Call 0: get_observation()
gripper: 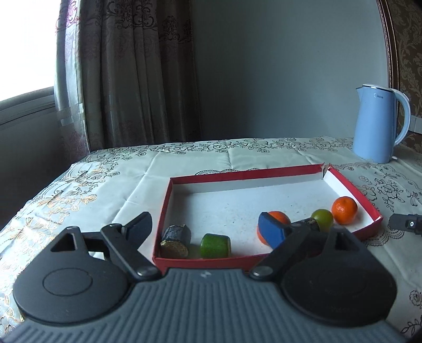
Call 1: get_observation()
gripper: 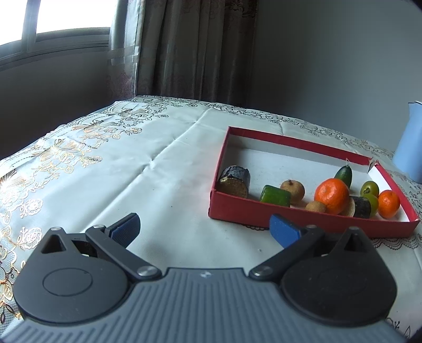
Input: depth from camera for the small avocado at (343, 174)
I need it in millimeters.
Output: 238
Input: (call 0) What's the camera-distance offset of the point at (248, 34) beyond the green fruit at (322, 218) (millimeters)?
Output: 756
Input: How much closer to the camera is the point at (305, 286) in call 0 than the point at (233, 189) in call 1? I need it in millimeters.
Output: 148
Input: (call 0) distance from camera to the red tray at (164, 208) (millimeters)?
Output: 271
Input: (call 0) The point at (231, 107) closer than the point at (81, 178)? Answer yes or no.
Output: No.
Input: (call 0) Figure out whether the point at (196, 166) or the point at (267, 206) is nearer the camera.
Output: point at (267, 206)
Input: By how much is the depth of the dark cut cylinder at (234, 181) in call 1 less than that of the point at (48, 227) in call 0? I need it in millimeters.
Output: 64
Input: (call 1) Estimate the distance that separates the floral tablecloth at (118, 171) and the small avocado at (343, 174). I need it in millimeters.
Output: 316
